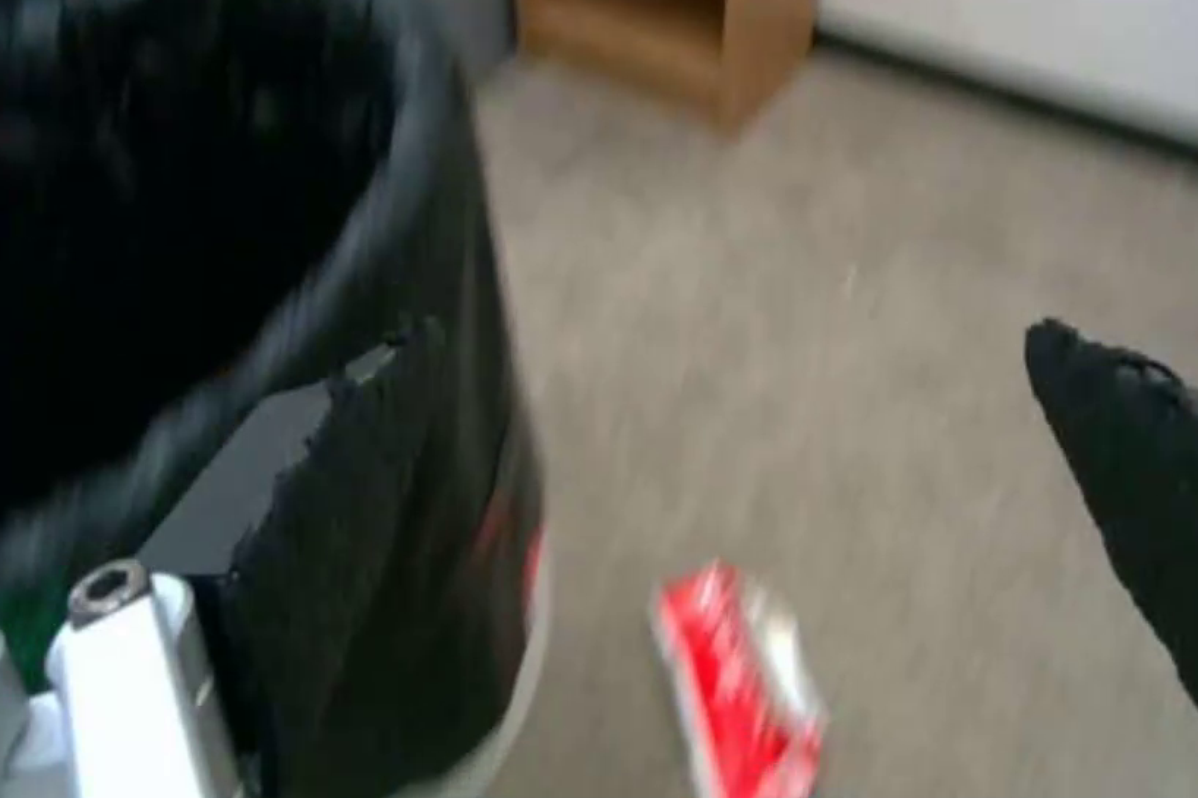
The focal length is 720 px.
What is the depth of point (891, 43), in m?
1.211
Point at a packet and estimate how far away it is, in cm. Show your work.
Pixel: (738, 680)
Edge pixels: (675, 704), (807, 669)
Size in pixels = sqrt((807 - 675)**2 + (704 - 669)**2) = 137 px
Actual size ~ 10.2 cm
Distance from the camera = focal length * actual size / size in pixels = 720 * 10.2 / 137 = 53.6 cm
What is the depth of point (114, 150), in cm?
31.4
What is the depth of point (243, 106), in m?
0.326
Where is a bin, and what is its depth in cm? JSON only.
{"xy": [195, 183], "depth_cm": 33.2}
